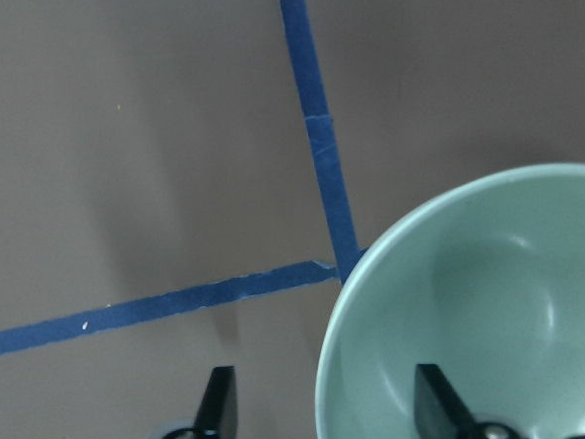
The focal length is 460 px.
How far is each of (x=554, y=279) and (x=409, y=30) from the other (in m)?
0.108

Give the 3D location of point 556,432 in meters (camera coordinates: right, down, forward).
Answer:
(0.101, 0.082, 0.174)

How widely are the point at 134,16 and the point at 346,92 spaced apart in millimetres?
83

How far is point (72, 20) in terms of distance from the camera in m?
0.167

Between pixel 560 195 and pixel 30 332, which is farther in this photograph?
pixel 30 332

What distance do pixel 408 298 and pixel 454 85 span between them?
8.3cm

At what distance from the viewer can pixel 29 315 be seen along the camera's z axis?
17.9cm

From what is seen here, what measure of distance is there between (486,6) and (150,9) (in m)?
0.125

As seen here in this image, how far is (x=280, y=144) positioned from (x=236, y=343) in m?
0.081

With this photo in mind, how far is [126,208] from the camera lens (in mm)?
175

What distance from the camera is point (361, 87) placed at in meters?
0.174

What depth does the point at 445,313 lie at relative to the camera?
6.86 inches

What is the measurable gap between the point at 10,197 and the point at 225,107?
0.089 m

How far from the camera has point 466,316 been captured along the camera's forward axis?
0.175 meters

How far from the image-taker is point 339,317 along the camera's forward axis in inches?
5.33

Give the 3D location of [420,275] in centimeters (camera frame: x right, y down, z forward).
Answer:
(4.7, 2.1, 16.9)

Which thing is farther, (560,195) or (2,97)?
(2,97)

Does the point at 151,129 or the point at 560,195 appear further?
the point at 151,129

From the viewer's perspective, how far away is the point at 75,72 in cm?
16.9

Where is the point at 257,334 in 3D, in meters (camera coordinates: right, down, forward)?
(-0.014, 0.046, 0.183)

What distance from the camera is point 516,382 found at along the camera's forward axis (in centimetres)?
17.8
